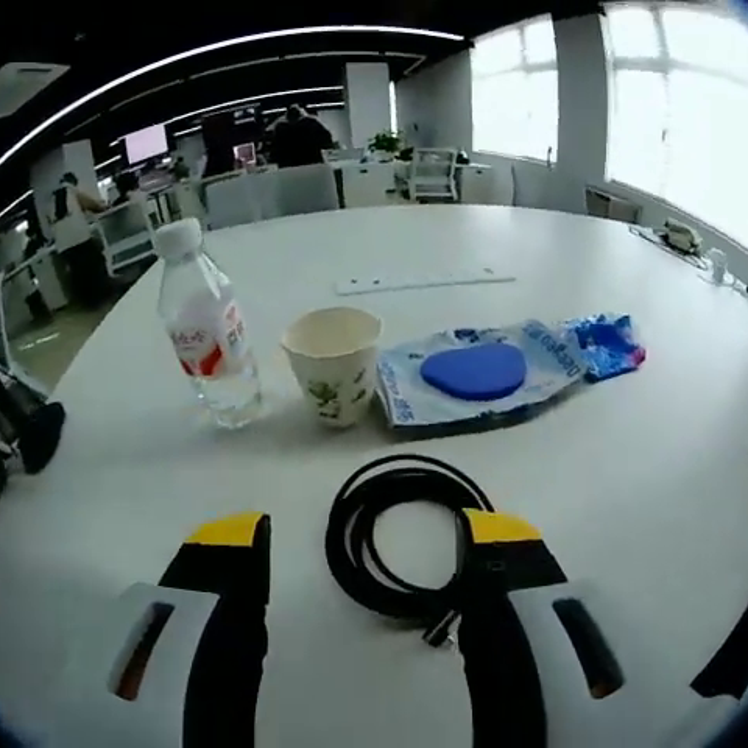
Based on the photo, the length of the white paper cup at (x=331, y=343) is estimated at 9.3 centimetres.
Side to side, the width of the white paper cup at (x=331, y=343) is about 6.1 centimetres.
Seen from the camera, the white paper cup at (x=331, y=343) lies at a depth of 26.4 centimetres.
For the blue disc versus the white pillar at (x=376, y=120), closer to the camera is the blue disc.
